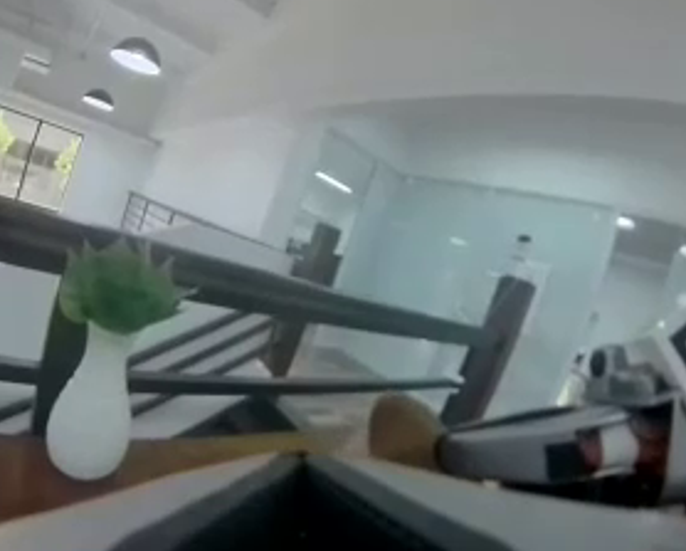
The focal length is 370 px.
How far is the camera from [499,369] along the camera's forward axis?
1.704 meters

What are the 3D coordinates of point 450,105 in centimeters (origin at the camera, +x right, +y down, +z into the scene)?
(66.5, -102.2, 213.5)

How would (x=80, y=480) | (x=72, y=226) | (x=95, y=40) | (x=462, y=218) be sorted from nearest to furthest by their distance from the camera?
(x=80, y=480), (x=72, y=226), (x=462, y=218), (x=95, y=40)

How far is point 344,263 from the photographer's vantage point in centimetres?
455.0

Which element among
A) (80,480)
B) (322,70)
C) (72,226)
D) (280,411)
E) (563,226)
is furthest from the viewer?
(563,226)

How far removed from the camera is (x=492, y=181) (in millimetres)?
3853

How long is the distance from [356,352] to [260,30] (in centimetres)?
411.2

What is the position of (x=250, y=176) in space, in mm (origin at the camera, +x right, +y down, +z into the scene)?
(-970, -1061, 3810)

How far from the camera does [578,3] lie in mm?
1550

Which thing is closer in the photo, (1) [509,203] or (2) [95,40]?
(1) [509,203]

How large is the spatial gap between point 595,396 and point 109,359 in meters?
0.455

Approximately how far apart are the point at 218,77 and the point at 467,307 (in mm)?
4246

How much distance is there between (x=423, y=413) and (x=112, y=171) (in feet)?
23.416

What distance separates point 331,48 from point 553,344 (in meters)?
3.241

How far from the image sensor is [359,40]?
2661 millimetres

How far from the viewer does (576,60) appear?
1.541 m

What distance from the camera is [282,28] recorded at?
3562 mm

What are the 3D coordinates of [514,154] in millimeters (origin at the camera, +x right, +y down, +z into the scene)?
(1820, -1255, 3726)

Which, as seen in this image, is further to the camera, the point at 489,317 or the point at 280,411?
the point at 280,411

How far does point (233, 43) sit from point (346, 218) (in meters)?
2.922

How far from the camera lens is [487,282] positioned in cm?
374.3

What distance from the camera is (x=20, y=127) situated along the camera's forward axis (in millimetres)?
4645

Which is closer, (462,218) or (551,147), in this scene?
(551,147)
